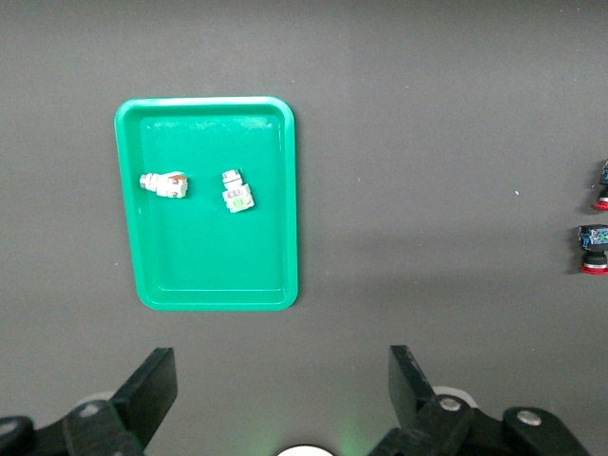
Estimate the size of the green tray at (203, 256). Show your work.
Real span ≈ 33.2 cm
Opposite edges: (204, 97), (208, 309)
Span in the image = √((208 - 204)² + (309 - 97)²) = 212 px
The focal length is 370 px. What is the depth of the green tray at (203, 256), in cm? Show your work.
Distance = focal length × real span / span in the image = 370 × 33.2 / 212 = 57.9 cm
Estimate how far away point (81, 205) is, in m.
0.598
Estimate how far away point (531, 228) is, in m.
0.587
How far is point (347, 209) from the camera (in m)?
0.588
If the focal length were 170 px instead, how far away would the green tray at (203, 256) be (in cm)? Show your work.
Distance = focal length × real span / span in the image = 170 × 33.2 / 212 = 26.6 cm
